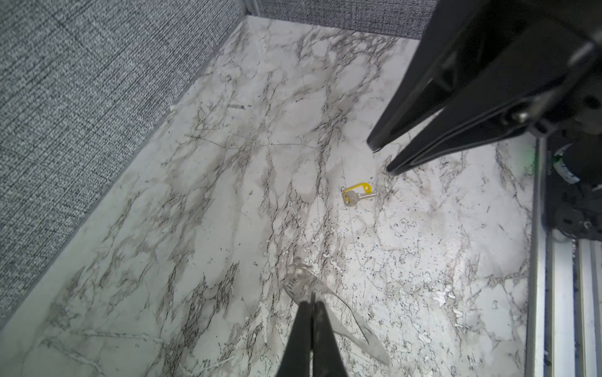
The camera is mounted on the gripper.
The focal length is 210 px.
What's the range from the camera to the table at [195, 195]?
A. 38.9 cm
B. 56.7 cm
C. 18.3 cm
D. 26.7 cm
A
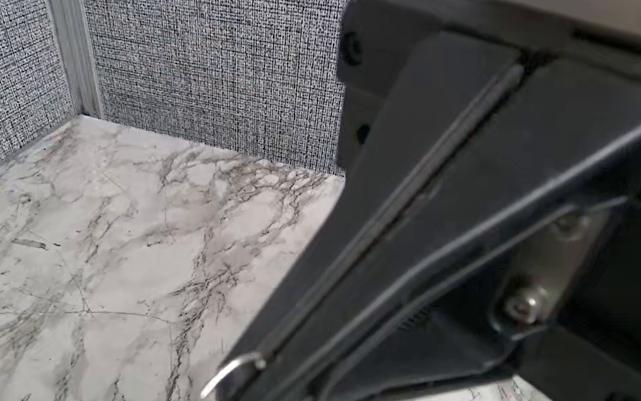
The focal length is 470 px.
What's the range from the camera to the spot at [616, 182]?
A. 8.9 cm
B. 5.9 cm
A
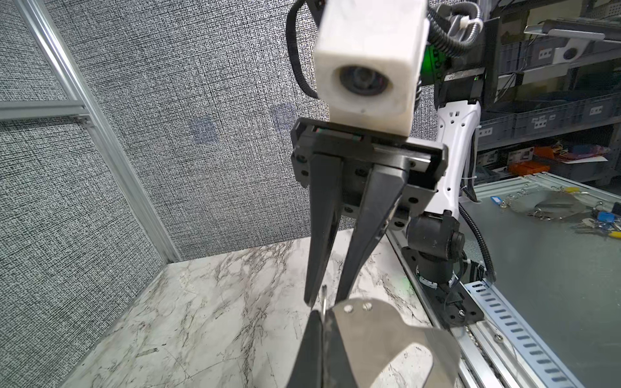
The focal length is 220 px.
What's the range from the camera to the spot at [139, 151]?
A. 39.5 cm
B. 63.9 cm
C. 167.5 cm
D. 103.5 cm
B
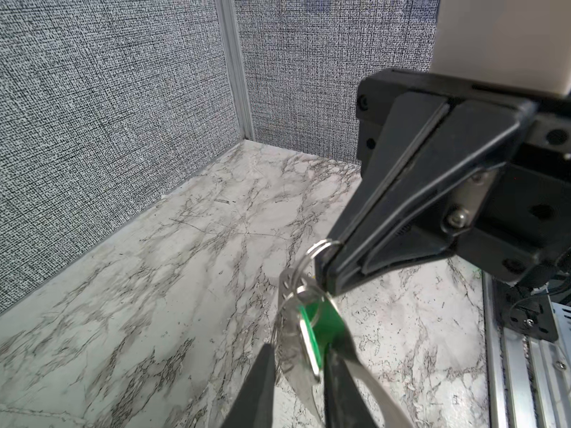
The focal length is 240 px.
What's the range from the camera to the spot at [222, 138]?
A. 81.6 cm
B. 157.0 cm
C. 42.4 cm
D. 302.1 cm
A
